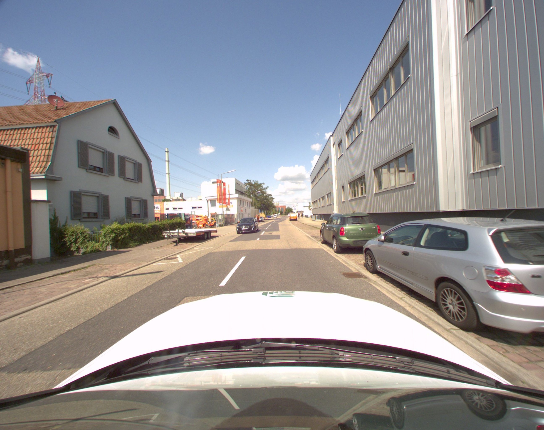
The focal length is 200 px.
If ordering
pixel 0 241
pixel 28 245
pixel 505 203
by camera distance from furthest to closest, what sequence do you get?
1. pixel 28 245
2. pixel 0 241
3. pixel 505 203

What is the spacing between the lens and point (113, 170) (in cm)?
1475

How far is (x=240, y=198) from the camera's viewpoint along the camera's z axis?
44728 millimetres

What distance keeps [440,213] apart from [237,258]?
26.4 feet

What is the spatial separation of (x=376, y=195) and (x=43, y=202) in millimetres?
16435

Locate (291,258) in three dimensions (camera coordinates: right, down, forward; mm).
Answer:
(551, 1535, 6995)

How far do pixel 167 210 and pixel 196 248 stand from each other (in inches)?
1592

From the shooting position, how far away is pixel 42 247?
763 cm

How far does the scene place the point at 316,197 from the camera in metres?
42.4

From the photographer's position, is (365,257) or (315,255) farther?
(315,255)

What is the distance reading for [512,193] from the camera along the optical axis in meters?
5.92

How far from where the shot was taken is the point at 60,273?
6250mm

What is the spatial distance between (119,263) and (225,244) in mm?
5148

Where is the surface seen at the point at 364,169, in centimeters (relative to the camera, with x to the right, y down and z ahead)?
(670, -333, 1539)

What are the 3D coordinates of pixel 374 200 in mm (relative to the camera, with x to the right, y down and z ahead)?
(6679, -865, 13761)

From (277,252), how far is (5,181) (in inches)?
376

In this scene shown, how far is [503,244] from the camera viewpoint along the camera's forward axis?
112 inches

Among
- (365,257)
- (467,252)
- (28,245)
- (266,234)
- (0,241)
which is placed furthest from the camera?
(266,234)

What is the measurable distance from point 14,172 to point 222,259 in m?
7.71

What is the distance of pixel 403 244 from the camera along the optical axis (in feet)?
12.8

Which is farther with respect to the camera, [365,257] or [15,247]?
[15,247]

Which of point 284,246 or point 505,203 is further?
point 284,246

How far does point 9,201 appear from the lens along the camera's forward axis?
681cm
